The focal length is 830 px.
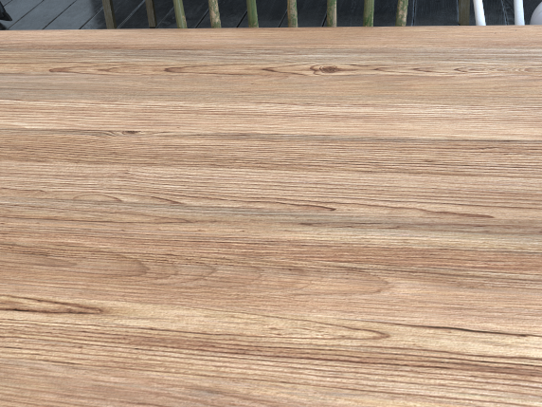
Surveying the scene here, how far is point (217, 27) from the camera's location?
53.5 inches

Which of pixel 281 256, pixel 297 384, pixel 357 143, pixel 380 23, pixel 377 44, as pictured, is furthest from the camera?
pixel 380 23

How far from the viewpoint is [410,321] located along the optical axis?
716mm

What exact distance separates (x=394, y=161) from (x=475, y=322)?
27cm

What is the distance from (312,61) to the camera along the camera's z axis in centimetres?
118

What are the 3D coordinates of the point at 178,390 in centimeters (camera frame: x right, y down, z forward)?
(-7, 14, 67)

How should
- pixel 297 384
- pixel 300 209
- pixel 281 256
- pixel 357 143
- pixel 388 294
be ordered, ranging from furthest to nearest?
pixel 357 143 → pixel 300 209 → pixel 281 256 → pixel 388 294 → pixel 297 384

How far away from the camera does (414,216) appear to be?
85 cm

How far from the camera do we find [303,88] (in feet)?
3.65

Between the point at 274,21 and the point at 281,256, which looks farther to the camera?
the point at 274,21

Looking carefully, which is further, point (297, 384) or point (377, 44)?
point (377, 44)

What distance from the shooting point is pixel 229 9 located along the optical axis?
11.5 feet

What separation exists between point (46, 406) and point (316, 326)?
23 cm

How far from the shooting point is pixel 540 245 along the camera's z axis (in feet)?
2.60

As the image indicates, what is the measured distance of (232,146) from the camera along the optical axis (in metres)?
1.00

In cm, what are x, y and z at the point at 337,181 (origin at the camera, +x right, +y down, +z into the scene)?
(7, -2, 91)

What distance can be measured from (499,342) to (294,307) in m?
0.17

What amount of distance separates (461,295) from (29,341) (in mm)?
373

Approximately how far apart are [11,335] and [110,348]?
9 centimetres

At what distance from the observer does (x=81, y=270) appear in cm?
81

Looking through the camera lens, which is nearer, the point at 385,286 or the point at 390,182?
the point at 385,286

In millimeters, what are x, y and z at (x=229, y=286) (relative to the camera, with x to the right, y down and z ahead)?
(-38, 74, 773)

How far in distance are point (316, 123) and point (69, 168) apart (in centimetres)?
30
